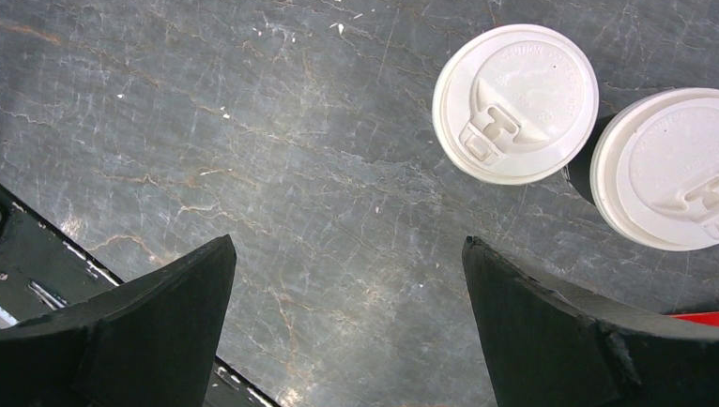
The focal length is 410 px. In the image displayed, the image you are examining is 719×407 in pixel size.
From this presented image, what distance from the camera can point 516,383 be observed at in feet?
0.337

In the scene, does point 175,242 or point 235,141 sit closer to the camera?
point 235,141

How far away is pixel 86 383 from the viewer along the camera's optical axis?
0.216 feet

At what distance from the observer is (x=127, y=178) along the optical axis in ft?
1.296

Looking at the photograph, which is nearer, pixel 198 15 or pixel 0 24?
pixel 198 15

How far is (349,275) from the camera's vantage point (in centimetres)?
37.7

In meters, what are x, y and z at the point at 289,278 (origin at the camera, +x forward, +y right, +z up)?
(0.387, -0.067, -0.071)

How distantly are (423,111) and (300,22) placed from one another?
13.1cm

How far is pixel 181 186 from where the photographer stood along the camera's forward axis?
0.387 metres

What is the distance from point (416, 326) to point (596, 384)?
31.8cm

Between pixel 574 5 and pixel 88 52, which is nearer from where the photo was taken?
pixel 574 5

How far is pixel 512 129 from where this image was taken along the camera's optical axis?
225 millimetres

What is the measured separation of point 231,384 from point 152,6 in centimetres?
37.5

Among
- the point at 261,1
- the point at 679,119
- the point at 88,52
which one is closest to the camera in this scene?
the point at 679,119

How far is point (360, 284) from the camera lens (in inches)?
14.86

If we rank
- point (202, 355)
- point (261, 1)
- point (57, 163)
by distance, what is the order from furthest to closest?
point (57, 163)
point (261, 1)
point (202, 355)

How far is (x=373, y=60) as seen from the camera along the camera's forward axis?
1.122ft

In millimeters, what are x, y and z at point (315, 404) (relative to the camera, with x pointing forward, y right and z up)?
(406, -44, -202)

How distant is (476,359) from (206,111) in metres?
0.337

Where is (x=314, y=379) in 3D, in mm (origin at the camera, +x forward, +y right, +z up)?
(401, -44, -174)

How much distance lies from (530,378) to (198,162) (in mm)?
354

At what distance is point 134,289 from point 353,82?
11.28 inches

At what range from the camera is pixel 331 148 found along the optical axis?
0.360 metres
